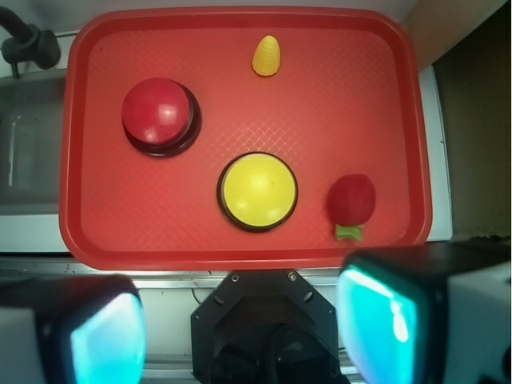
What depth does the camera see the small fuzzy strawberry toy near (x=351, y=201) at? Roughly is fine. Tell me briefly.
26cm from the camera.
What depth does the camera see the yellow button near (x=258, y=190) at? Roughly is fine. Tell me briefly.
26cm from the camera.
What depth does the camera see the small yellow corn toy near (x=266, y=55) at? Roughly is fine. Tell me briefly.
27cm from the camera.
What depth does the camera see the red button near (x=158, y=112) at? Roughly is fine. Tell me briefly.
26cm from the camera.
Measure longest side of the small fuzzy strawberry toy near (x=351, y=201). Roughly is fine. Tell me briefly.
It's about 7cm long.
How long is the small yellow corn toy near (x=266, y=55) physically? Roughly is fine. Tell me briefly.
Probably 4cm.
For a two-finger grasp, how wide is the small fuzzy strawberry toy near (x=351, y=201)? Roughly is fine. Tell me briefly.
I'd say 5cm.
